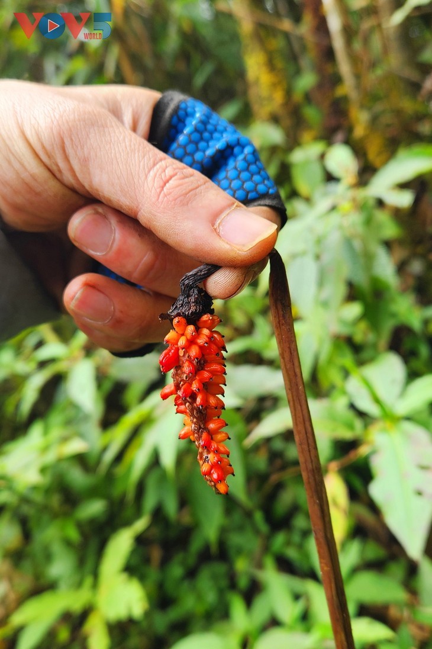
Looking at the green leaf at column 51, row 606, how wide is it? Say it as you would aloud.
Three centimetres
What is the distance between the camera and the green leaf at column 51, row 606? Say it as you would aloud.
Fifty-seven centimetres
